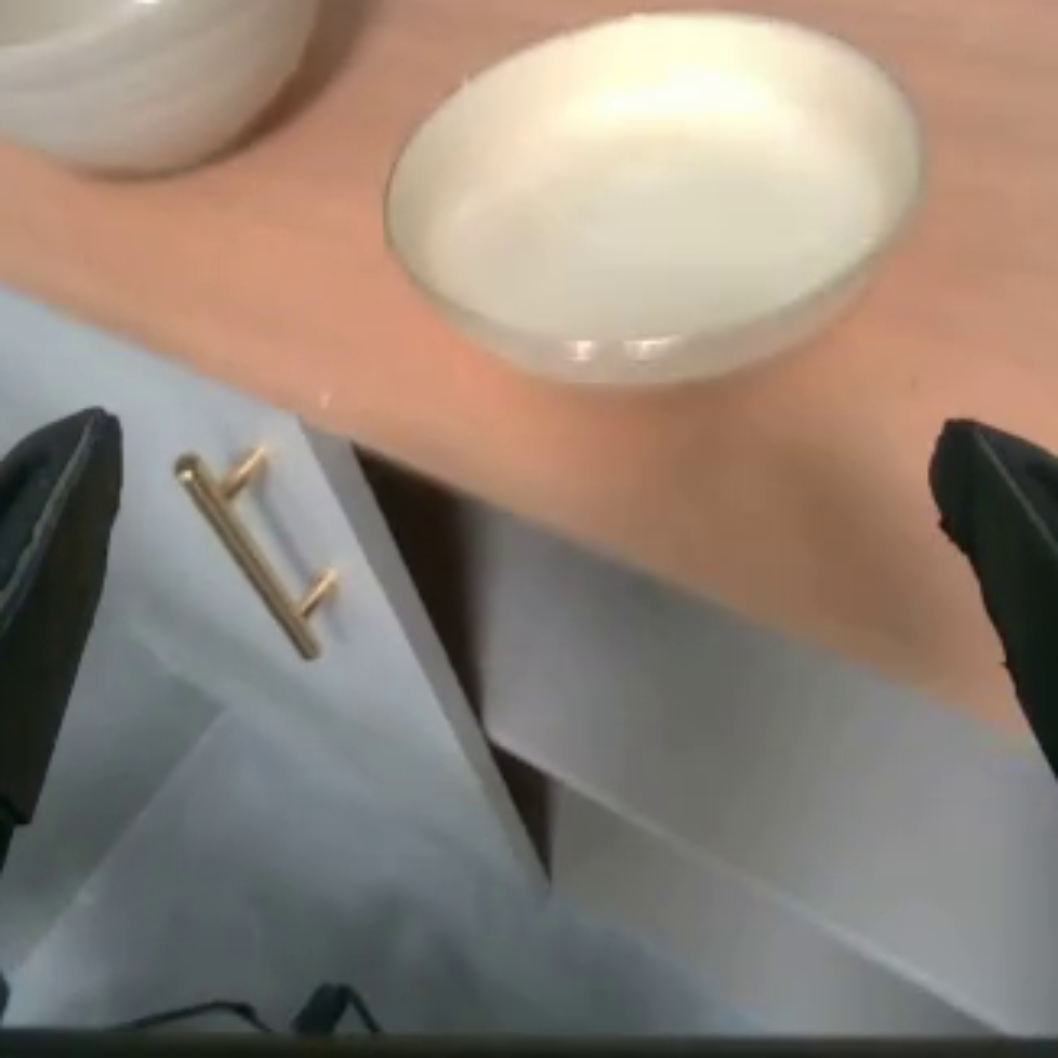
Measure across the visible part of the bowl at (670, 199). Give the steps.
Physical size ≈ 14.6 cm
Edges: (387, 199), (916, 199)
Size in pixels = 916 − 387 = 529 px
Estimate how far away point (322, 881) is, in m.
1.001
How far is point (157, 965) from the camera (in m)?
1.005
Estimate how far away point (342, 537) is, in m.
0.415
